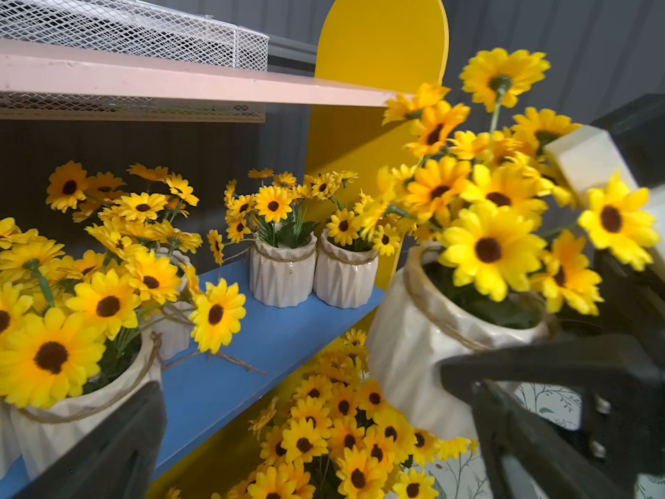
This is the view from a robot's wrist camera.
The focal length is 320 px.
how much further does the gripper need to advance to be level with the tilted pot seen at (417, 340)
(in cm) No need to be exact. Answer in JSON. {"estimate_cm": 5}
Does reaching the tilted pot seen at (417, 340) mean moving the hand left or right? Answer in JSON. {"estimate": "right"}
